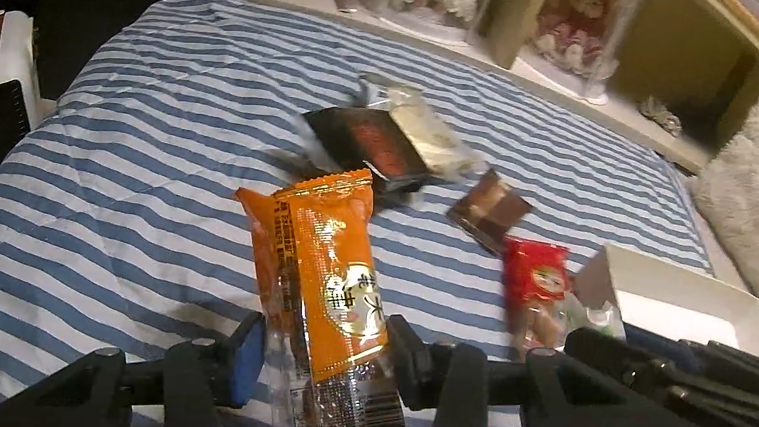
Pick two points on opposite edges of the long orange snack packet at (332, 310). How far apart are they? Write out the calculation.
Actual size: about 3.7 cm
Opposite edges: (266, 320), (381, 304)
Size in pixels = sqrt((381 - 266)^2 + (320 - 304)^2) = 116 px
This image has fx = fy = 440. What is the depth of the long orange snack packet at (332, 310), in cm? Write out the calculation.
Depth = focal length * actual size / size in pixels = 440 * 3.7 / 116 = 14.0 cm
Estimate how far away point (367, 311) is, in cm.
13.6
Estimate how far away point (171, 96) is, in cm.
34.2
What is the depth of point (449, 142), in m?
0.36
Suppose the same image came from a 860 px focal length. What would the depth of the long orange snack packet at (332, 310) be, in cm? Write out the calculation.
Depth = focal length * actual size / size in pixels = 860 * 3.7 / 116 = 27.4 cm
